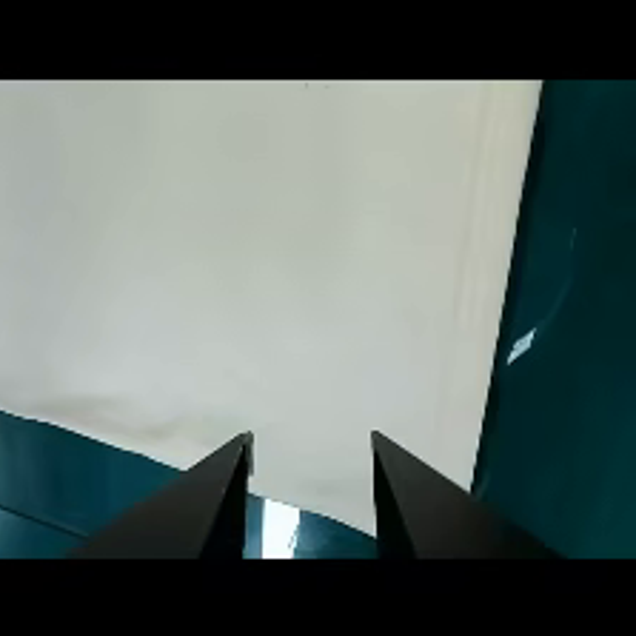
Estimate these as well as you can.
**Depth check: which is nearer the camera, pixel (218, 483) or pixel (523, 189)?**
pixel (218, 483)

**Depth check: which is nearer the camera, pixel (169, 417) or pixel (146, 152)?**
pixel (146, 152)

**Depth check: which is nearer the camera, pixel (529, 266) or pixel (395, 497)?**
pixel (395, 497)

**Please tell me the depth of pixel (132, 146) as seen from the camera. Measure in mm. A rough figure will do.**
317 mm

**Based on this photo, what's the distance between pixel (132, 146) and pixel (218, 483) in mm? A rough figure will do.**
230 mm

